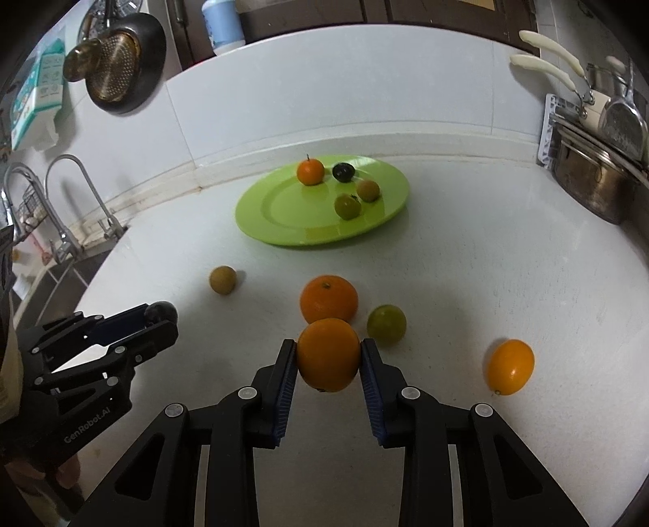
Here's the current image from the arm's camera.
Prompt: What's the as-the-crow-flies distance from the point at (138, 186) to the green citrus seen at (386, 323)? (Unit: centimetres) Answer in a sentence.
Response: The estimated distance from the green citrus seen at (386, 323) to the point at (138, 186) is 60.1 centimetres.

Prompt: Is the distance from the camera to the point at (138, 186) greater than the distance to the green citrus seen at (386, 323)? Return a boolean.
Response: True

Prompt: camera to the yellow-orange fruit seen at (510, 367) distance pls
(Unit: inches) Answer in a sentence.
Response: The z-distance from the camera to the yellow-orange fruit seen at (510, 367) is 4.4 inches.

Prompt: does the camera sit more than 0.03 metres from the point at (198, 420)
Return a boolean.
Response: True

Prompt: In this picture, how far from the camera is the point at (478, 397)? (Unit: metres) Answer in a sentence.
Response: Looking through the camera, the point at (478, 397) is about 0.126 metres away.

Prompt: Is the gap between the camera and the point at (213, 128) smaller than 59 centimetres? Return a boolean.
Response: True

